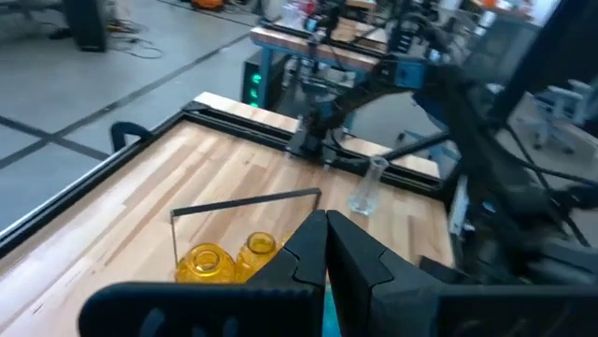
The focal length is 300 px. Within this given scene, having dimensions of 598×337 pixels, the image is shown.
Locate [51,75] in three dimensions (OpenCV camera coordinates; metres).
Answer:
(-2.172, -0.832, 2.610)

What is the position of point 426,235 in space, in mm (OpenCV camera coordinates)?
(278, 143, 668)

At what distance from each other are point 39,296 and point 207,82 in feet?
9.687

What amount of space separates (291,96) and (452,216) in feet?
7.684

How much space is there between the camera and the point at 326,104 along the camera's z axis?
2.327ft

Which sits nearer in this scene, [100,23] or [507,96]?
[507,96]

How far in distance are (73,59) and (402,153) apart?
345.5 centimetres

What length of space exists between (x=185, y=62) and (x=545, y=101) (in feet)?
13.354

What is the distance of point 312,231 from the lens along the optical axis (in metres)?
0.084

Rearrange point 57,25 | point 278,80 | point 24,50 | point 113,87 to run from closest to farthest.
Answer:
point 278,80 < point 113,87 < point 24,50 < point 57,25

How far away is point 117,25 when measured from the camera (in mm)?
3834

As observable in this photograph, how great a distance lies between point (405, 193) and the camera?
0.774 m

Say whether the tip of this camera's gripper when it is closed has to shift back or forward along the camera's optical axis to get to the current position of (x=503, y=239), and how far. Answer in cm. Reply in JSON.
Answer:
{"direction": "forward", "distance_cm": 23.1}

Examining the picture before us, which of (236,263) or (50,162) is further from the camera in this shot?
(50,162)

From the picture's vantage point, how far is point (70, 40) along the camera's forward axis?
10.531 ft

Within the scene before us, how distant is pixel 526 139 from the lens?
3427 mm

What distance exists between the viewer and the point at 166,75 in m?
3.054

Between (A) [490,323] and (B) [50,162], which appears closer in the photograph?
(A) [490,323]

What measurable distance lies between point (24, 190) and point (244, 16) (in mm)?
4754

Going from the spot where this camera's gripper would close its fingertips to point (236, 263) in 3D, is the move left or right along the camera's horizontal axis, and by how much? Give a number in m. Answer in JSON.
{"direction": "left", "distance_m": 0.092}

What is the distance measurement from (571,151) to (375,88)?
408.0 cm

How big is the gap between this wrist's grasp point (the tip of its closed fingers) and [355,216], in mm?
577

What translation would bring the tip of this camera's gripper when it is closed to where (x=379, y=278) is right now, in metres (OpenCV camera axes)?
(0.006, 0.002, -0.050)

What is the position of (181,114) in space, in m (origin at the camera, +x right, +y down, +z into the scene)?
(-0.328, -0.154, 0.831)

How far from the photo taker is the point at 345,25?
201.7cm

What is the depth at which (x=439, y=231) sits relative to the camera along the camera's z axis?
68.5 centimetres

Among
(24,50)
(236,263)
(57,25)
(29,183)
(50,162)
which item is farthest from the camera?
(57,25)
